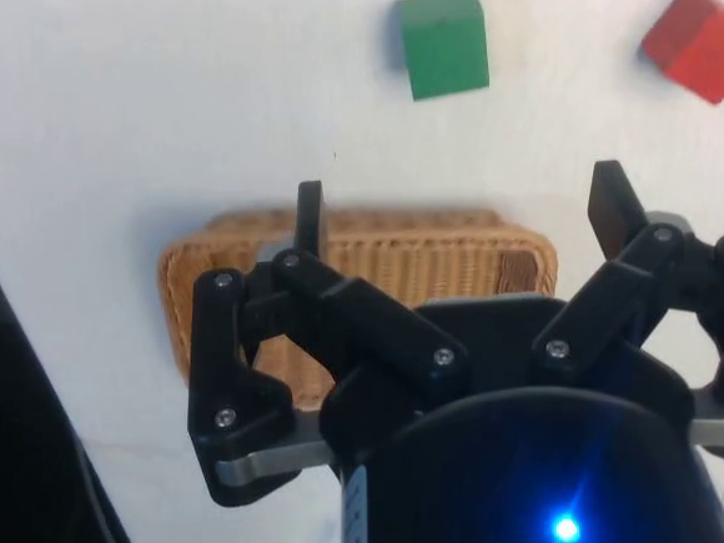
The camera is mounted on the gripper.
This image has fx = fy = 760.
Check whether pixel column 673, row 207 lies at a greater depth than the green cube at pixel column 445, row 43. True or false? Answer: True.
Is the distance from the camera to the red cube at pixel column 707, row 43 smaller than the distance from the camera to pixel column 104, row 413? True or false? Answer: True.
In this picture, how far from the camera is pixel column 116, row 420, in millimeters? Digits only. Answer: 752
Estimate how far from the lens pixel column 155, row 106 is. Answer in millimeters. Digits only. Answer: 547
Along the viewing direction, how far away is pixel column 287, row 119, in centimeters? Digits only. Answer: 55.6
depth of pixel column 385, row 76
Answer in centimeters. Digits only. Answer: 53.8
